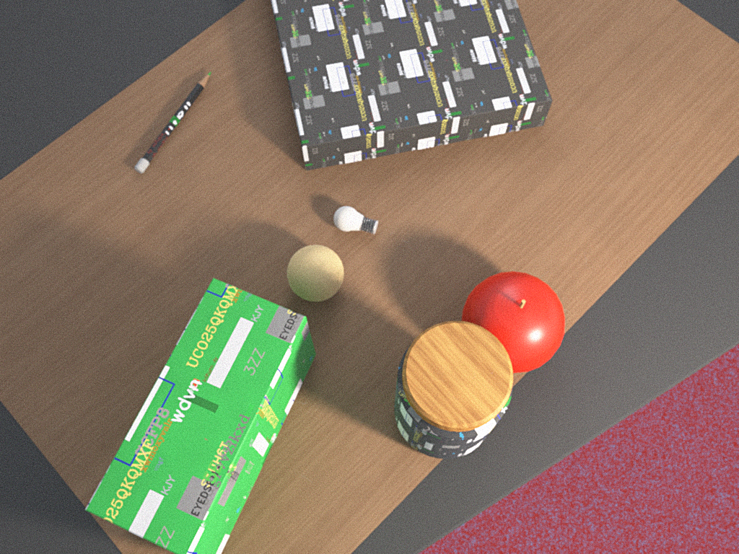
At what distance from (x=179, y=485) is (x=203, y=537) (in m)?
0.036

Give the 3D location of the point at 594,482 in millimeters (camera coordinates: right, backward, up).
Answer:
(420, -1397, -384)

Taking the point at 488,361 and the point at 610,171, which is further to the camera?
the point at 610,171

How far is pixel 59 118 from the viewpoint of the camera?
644 mm

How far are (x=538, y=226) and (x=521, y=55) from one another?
0.145 m

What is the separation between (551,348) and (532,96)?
0.215 meters

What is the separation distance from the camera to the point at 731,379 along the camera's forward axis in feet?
4.812

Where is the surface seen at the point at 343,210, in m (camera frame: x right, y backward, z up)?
(-0.020, -0.586, 0.052)

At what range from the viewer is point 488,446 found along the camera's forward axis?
21.16 inches

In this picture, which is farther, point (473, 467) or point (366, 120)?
point (366, 120)

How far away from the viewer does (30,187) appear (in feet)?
2.029

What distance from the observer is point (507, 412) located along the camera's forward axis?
54.6 centimetres

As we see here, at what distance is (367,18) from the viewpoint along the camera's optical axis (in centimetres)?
63.4

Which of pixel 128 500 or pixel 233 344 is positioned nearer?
pixel 128 500

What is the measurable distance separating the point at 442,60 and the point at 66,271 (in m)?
0.348

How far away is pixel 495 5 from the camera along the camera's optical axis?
0.638 meters

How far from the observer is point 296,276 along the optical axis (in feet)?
1.796
